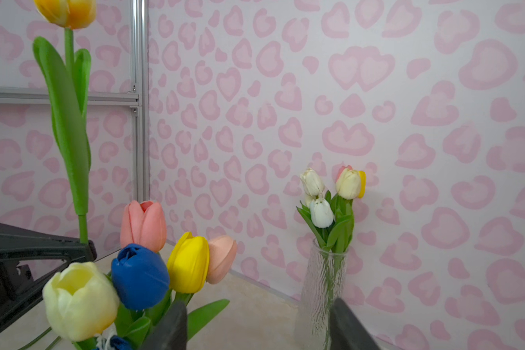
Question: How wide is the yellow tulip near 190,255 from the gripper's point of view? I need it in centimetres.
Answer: 3.3 cm

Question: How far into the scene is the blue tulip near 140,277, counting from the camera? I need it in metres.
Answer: 0.165 m

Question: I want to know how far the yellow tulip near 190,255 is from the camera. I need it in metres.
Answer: 0.216 m

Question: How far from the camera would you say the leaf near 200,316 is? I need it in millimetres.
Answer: 231 mm

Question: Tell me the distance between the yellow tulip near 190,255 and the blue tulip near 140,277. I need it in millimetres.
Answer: 54 mm

